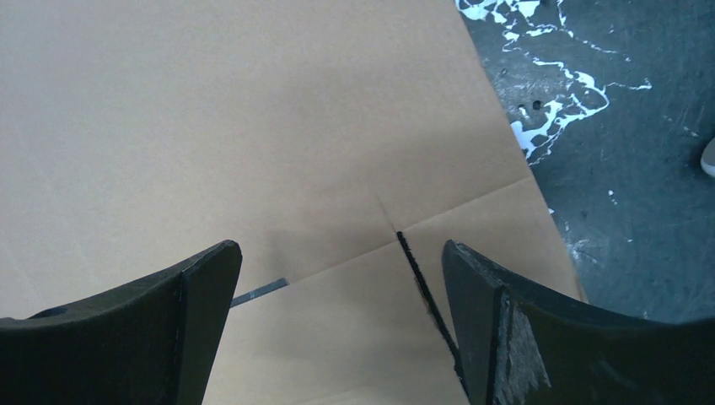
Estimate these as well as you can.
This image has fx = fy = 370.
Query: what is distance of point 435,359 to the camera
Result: 164 millimeters
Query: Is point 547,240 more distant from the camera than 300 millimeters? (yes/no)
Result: No
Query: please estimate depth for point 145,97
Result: 186 millimeters
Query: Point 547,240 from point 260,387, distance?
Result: 160 millimeters
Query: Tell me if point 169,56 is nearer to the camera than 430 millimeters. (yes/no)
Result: Yes
